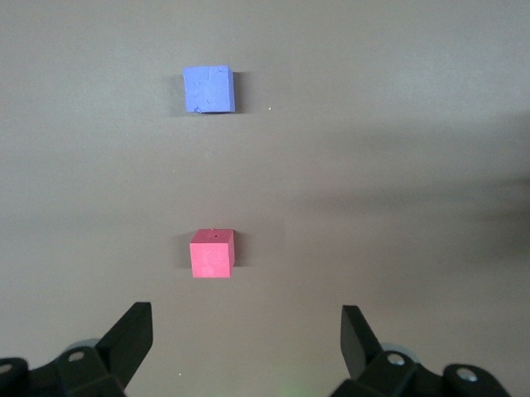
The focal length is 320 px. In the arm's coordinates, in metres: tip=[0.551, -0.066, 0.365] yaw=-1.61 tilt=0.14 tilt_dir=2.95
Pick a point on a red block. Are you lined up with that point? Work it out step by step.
Red block: at (213, 254)
Spot straight below the gripper: (266, 189)
Gap right in the picture ≈ -0.082 m
Gap up in the picture ≈ -0.090 m
Picture right, in the arm's axes = (cos(yaw), sin(yaw)) = (cos(-1.61), sin(-1.61)) = (-0.039, -0.999)
Picture up, in the arm's axes = (-sin(yaw), cos(yaw)) = (0.999, -0.039)
Move = gap right × picture right + gap up × picture up = -0.082 × (-0.039, -0.999) + (-0.090) × (0.999, -0.039) = (-0.087, 0.085) m
Target = tip + move = (0.551, -0.066) + (-0.087, 0.085) = (0.464, 0.019) m
Distance to move = √((-0.087)² + 0.085²) = 0.122 m
Lined up (within 0.02 m)? 0.122 ≥ 0.02, so no
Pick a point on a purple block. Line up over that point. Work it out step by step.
Purple block: at (209, 90)
Spot straight below the gripper: (266, 189)
Gap right in the picture ≈ -0.073 m
Gap up in the picture ≈ 0.149 m
Picture right, in the arm's axes = (cos(yaw), sin(yaw)) = (cos(-1.61), sin(-1.61)) = (-0.039, -0.999)
Picture up, in the arm's axes = (-sin(yaw), cos(yaw)) = (0.999, -0.039)
Move = gap right × picture right + gap up × picture up = -0.073 × (-0.039, -0.999) + 0.149 × (0.999, -0.039) = (0.152, 0.067) m
Target = tip + move = (0.551, -0.066) + (0.152, 0.067) = (0.703, 0.001) m
Distance to move = √(0.152² + 0.067²) = 0.166 m
Lined up before moving (within 0.02 m)? 0.166 ≥ 0.02, so no
